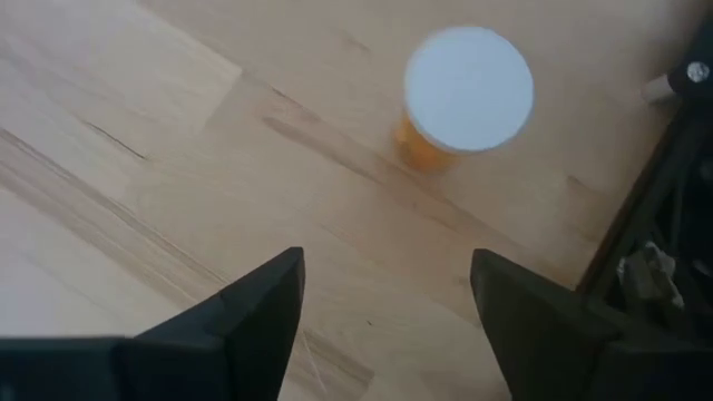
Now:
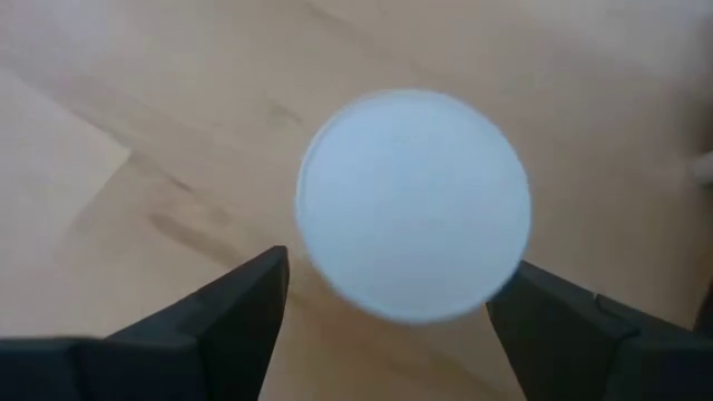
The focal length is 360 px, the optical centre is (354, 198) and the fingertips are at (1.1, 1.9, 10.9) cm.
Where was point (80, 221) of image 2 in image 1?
[211, 120]
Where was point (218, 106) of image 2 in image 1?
[306, 38]
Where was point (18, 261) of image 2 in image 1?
[170, 147]
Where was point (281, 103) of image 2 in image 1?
[355, 37]
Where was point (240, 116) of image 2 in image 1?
[323, 46]
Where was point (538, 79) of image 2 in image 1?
[545, 22]
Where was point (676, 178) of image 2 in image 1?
[633, 97]
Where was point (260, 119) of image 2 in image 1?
[338, 49]
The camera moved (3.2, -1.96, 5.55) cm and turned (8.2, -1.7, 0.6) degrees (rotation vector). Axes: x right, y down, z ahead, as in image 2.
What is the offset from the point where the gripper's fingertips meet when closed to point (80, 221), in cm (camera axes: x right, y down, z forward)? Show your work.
In image 1: (211, 120)
Lens distortion: small
With the camera's turn undone = (211, 120) rotated by (-8.2, 1.7, -0.6) degrees = (225, 175)
Disparity in x = 225 - 80 = 145 px
Pixels from centre = 225 - 354 = -129 px
Depth = (focal length * move right - pixels from centre * move ahead) / disparity = (360 * 3.2 - (-129) * 5.55) / 145 = (1152 - (-715.95)) / 145 = 1867.95 / 145 = 12.9 cm
Right of the camera = (x - centre x) * depth / focal length = (80 - 354) * 12.9 / 360 = -9.8 cm
Down from the camera = (y - centre y) * depth / focal length = (221 - 198) * 12.9 / 360 = 0.8 cm
Offset = (right, down, depth) - fingertips = (-9.8, 0.8, 12.9) - (1.1, 1.9, 10.9) = (-10.9, -1.1, 2.0) cm
Between the fingers? no
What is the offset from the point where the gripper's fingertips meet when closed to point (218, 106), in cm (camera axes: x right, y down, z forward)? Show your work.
In image 1: (306, 38)
Lens distortion: small
With the camera's turn undone = (306, 38) rotated by (-8.2, 1.7, -0.6) degrees = (318, 97)
Disparity in x = 318 - 218 = 100 px
Pixels from centre = 318 - 354 = -36 px
Depth = (focal length * move right - pixels from centre * move ahead) / disparity = (360 * 3.2 - (-36) * 5.55) / 100 = (1152 - (-199.8)) / 100 = 1351.8 / 100 = 13.5 cm
Right of the camera = (x - centre x) * depth / focal length = (218 - 354) * 13.5 / 360 = -5.1 cm
Down from the camera = (y - centre y) * depth / focal length = (106 - 198) * 13.5 / 360 = -3.5 cm
Offset = (right, down, depth) - fingertips = (-5.1, -3.5, 13.5) - (1.1, 1.9, 10.9) = (-6.2, -5.4, 2.6) cm
Between the fingers? no
